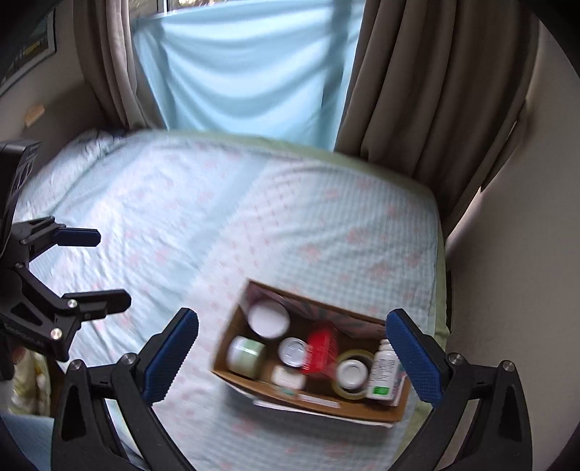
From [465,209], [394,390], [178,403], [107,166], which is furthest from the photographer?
[107,166]

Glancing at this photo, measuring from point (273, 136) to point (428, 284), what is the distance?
3.123 feet

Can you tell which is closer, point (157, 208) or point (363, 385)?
point (363, 385)

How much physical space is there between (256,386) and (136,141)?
1.170 meters

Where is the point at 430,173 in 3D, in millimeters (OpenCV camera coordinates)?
(534, -285, 691)

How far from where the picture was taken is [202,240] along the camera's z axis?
537 mm

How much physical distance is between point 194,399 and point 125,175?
847mm

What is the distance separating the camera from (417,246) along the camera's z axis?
0.528 m

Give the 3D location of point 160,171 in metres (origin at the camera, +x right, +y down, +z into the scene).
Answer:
(-0.480, -0.285, 0.687)

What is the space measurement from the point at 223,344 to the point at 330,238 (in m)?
0.346

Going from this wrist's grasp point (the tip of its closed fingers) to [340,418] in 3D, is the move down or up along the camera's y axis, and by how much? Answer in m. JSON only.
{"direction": "down", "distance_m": 0.215}

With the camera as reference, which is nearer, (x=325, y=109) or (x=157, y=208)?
(x=157, y=208)

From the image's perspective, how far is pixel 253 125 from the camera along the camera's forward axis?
39.05 inches

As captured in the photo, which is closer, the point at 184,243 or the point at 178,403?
the point at 178,403

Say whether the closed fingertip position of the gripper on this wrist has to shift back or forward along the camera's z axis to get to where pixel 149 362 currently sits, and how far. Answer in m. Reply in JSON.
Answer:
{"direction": "back", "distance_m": 0.064}

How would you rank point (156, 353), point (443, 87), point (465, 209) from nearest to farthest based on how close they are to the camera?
point (156, 353) → point (443, 87) → point (465, 209)

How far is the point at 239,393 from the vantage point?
1.144 ft

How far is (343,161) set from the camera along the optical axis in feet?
2.337

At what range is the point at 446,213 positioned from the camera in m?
0.695

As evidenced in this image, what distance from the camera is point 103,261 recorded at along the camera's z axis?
1.593 ft

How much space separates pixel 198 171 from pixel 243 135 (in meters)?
0.259

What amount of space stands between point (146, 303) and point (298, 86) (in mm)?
961

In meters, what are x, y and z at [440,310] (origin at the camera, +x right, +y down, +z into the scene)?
(0.371, 0.155, 0.443)

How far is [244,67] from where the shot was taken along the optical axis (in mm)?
738

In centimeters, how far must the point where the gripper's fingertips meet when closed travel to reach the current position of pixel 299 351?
27.8

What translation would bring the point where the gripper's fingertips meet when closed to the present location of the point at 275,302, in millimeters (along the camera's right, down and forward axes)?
(-28, 63, 267)

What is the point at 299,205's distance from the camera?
59.5 cm
